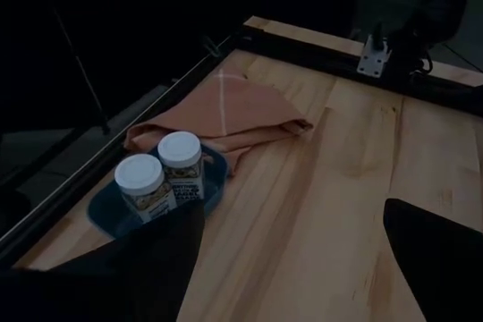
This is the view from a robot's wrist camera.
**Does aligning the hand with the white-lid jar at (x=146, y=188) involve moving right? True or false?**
false

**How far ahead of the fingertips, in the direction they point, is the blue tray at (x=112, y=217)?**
20.6 cm

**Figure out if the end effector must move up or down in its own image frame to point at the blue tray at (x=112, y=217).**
down

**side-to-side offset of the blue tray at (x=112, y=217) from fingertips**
20.1 cm to the left

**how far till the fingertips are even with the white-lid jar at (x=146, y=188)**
15.9 cm

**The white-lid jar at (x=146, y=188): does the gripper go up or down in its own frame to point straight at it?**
down

